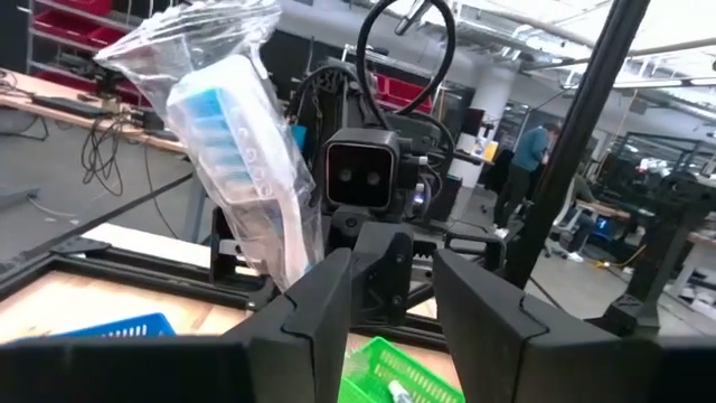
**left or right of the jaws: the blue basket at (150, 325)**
left

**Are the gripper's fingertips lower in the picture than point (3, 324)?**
no

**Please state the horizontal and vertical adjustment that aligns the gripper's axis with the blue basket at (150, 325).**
left: 27 cm; down: 24 cm

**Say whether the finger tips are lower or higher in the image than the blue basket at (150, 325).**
higher

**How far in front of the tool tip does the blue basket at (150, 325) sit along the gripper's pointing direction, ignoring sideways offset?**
about 27 cm

